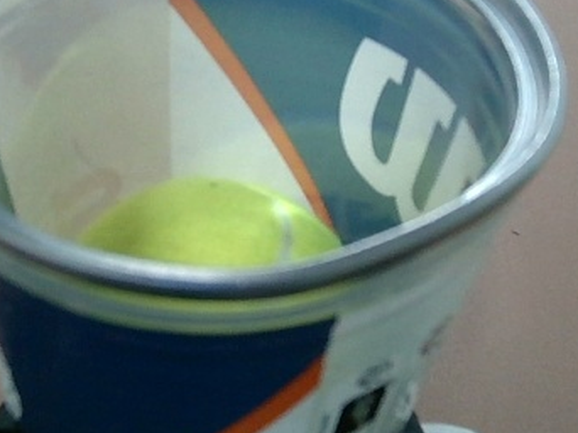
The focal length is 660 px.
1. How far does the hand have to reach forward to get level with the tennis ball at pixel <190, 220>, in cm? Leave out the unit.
1.0
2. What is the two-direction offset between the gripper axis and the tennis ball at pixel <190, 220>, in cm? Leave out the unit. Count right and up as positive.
(-0.7, 4.6)
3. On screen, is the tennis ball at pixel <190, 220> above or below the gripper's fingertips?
above
